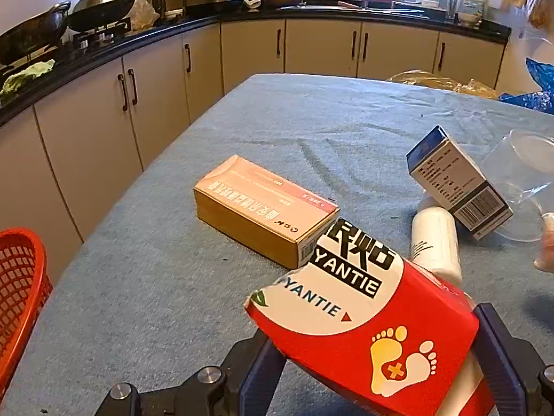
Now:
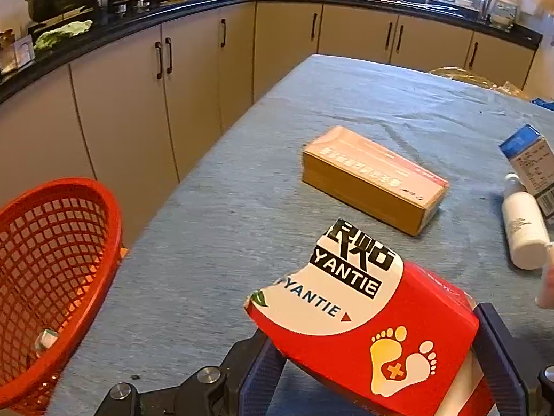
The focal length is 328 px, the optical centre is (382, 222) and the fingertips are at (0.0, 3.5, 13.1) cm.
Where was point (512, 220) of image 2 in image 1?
[414, 244]
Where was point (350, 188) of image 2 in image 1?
[234, 224]
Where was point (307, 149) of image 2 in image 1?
[197, 186]
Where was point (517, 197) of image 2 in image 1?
[426, 214]
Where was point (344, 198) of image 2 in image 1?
[230, 233]
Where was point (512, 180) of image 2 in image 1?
[426, 193]
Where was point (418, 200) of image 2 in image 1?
[292, 233]
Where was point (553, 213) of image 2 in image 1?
[479, 227]
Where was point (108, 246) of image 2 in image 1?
[34, 286]
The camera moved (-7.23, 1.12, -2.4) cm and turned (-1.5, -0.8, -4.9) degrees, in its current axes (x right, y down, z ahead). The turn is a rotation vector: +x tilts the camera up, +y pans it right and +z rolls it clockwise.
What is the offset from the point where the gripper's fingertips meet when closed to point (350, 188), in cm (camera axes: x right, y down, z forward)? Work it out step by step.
Match in image 1: (234, 224)
Lens distortion: too large to triangulate
Depth ≈ 22.4 cm
Right of the camera = (x − centre x) × depth / focal length = (350 − 382) × 22.4 / 328 = -2.2 cm
Down from the camera = (y − centre y) × depth / focal length = (188 − 222) × 22.4 / 328 = -2.3 cm
Offset = (right, down, depth) − fingertips = (-2.2, -2.3, 22.4) − (0.0, 3.5, 13.1) = (-2.2, -5.8, 9.3) cm
Is that point where the fingertips would close? no
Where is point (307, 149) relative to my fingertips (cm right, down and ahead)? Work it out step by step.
Match in image 1: (197, 186)
Lens distortion: too large to triangulate
Depth ≈ 23.4 cm
Right of the camera ≈ -5.6 cm
Down from the camera ≈ -5.4 cm
Offset = (right, down, depth) − fingertips = (-5.6, -5.4, 23.4) − (0.0, 3.5, 13.1) = (-5.6, -8.9, 10.3) cm
Is that point where the fingertips would close? no
